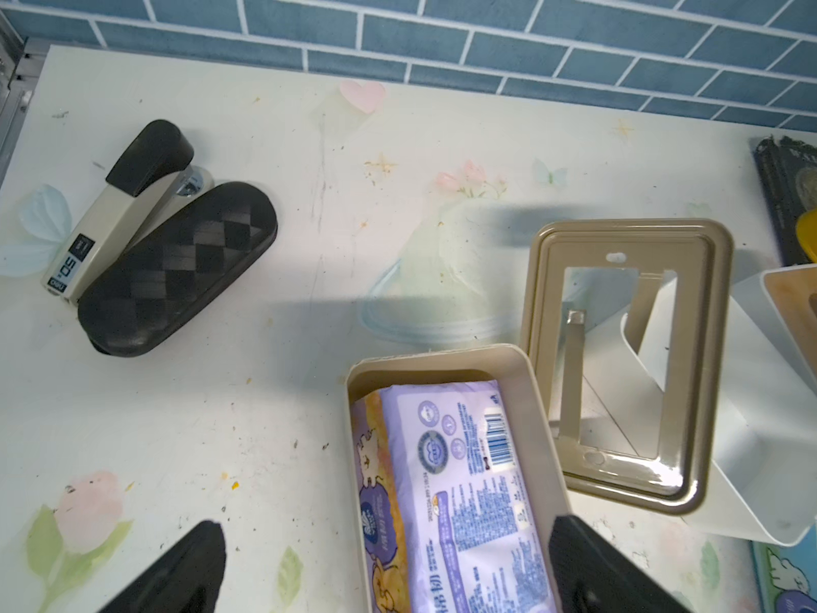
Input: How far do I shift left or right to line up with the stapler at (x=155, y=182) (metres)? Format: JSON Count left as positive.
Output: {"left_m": 0.179}
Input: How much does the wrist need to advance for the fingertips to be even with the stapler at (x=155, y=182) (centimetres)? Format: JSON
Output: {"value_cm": 22.3}
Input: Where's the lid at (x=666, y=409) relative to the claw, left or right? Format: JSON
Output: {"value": "right"}
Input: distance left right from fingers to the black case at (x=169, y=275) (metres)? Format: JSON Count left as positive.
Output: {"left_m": 0.160}
